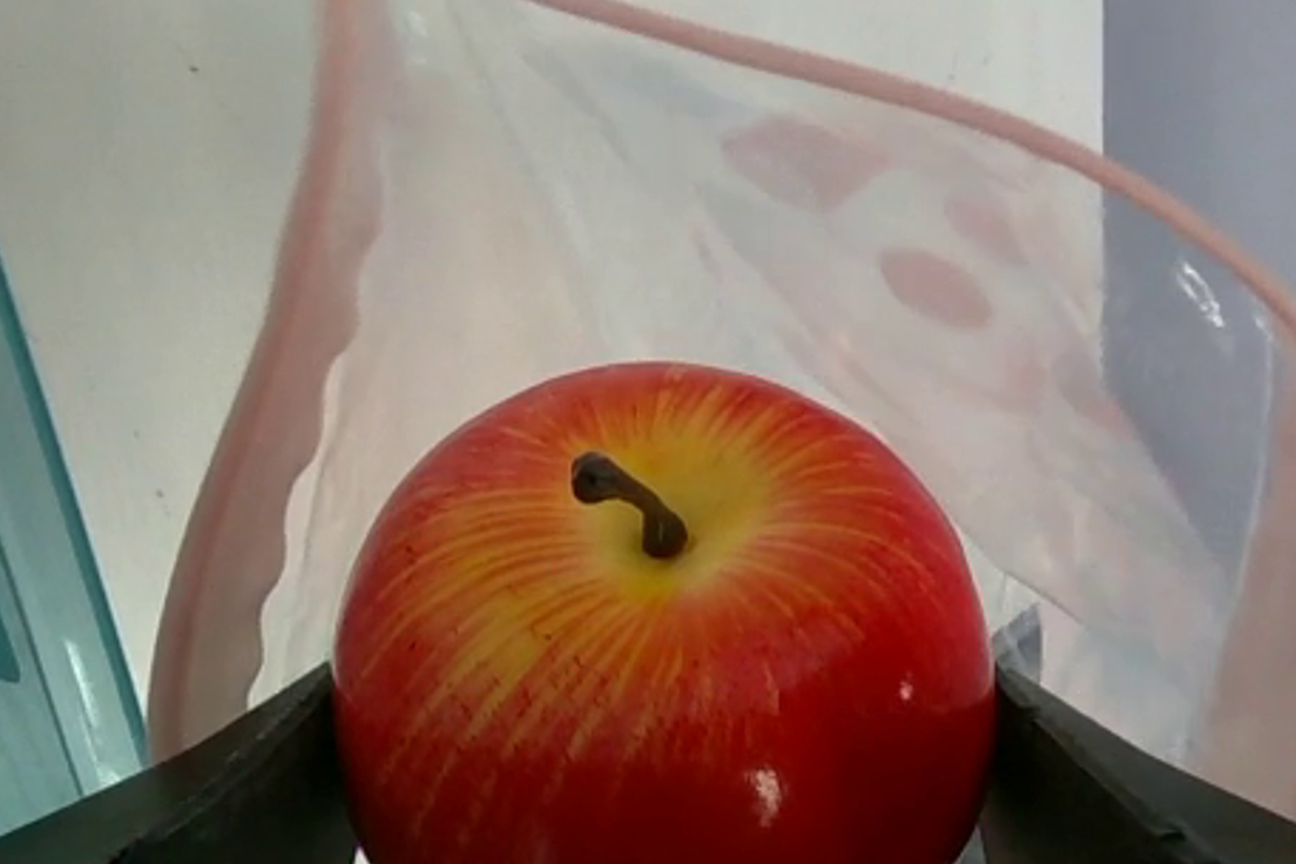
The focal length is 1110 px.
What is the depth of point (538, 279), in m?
0.362
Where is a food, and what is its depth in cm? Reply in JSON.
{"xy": [666, 646], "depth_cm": 10.8}
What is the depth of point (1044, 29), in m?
0.581
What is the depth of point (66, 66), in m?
0.255
